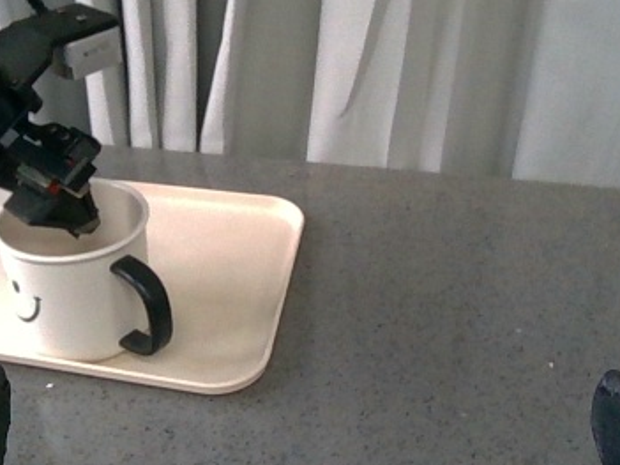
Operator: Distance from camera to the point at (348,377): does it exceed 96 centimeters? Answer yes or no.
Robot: no
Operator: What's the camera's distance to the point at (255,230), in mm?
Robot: 572 millimeters
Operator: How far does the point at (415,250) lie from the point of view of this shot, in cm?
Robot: 56.0 centimeters
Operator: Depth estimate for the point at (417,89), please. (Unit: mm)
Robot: 616 millimeters
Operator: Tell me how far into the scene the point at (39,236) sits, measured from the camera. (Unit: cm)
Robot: 42.7 centimeters
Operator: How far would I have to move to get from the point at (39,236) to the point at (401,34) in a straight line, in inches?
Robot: 12.8 inches
